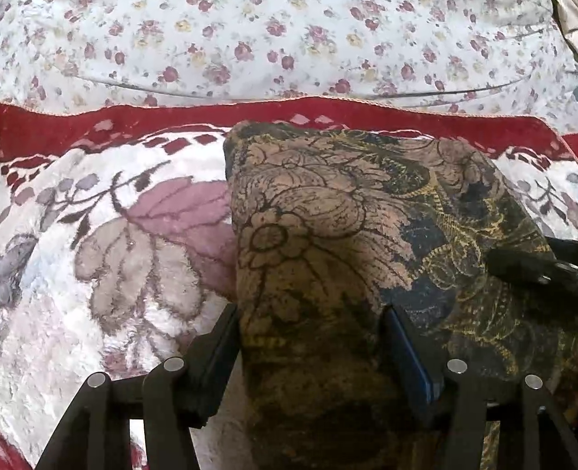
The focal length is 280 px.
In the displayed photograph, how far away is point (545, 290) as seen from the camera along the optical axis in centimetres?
10.1

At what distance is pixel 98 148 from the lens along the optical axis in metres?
0.262

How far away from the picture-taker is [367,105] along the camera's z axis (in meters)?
0.385

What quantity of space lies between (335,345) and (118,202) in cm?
20.0

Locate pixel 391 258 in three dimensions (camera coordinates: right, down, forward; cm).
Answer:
(4.8, 1.1, 12.5)

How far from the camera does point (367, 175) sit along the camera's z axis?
0.156 meters

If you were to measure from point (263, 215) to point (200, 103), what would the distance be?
0.329m

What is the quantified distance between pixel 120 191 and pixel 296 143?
0.156 m

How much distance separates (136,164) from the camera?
0.776 feet

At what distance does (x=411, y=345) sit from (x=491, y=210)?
0.121m

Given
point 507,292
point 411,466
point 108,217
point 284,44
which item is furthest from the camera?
point 284,44

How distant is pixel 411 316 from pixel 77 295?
0.199m

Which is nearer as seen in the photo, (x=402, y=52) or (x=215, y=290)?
(x=215, y=290)

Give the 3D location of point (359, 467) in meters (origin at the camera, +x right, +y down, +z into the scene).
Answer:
(0.023, 0.082, 0.071)

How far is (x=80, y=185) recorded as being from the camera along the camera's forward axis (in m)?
0.214

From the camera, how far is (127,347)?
131 millimetres

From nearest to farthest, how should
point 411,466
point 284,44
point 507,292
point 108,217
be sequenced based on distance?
point 411,466 < point 507,292 < point 108,217 < point 284,44

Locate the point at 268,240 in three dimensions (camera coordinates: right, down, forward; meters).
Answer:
(-0.008, 0.002, 0.114)

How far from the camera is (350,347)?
0.096 metres

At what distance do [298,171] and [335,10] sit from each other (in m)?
0.364

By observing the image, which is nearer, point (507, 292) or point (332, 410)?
point (332, 410)

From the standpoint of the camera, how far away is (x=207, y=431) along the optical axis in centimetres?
11.3

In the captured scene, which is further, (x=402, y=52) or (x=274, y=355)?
(x=402, y=52)
